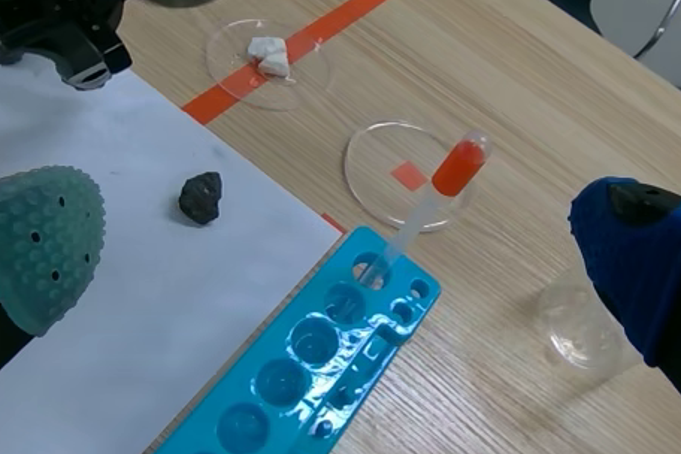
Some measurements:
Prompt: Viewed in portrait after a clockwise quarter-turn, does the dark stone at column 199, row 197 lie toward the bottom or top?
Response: top

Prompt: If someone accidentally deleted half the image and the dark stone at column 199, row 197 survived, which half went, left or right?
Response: right

